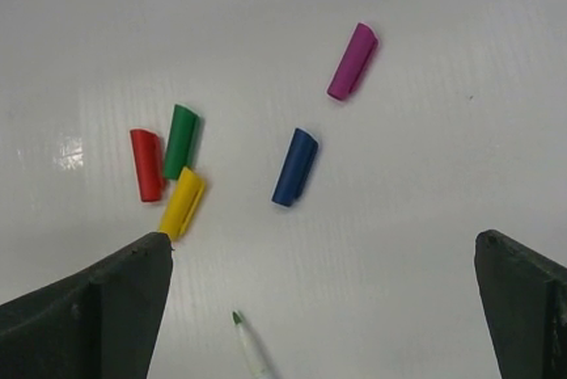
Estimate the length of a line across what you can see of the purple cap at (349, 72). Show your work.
Actual span: about 4.2 cm
Edges: (336, 99), (370, 29)
Span in pixels = sqrt((370 - 336)^2 + (99 - 29)^2) = 78 px
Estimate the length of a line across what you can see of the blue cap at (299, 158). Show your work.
Actual span: about 4.0 cm
Edges: (283, 205), (308, 133)
Span in pixels = sqrt((308 - 283)^2 + (205 - 133)^2) = 76 px
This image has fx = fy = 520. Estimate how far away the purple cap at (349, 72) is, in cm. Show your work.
Distance = focal length * actual span / span in pixels = 520 * 4.2 / 78 = 28.0 cm
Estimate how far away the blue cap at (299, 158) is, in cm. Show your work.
Distance = focal length * actual span / span in pixels = 520 * 4.0 / 76 = 27.4 cm
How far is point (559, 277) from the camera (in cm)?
10.5
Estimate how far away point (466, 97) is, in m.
0.272
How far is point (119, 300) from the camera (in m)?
0.114
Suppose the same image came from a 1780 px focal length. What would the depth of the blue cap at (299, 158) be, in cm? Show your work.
Distance = focal length * actual span / span in pixels = 1780 * 4.0 / 76 = 93.7 cm
